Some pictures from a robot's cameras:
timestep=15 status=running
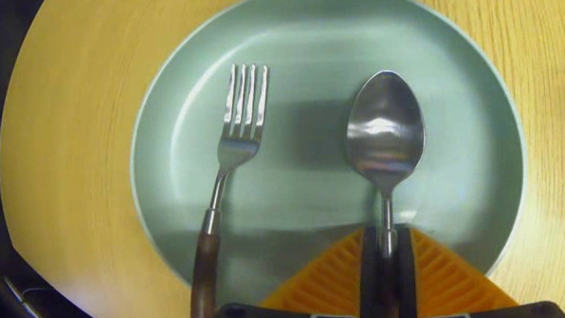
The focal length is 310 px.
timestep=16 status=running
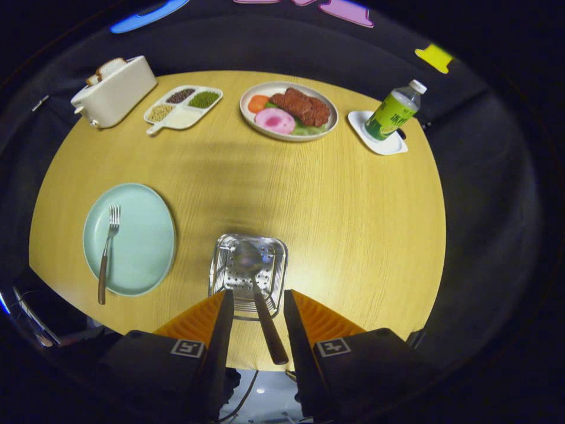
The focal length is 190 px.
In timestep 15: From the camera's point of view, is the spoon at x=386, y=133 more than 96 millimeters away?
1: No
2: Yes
2
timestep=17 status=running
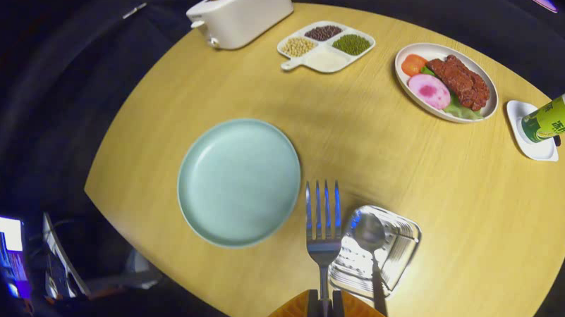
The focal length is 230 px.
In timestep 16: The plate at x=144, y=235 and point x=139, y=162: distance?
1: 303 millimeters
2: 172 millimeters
2
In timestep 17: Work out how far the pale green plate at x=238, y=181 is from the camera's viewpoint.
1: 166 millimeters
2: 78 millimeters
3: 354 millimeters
3
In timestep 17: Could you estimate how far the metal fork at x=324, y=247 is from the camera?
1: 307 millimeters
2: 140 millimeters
2
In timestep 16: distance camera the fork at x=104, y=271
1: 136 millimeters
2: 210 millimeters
2
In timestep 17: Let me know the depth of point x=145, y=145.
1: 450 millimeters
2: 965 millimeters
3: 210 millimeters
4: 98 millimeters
1
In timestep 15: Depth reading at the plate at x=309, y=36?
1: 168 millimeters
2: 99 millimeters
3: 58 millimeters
1
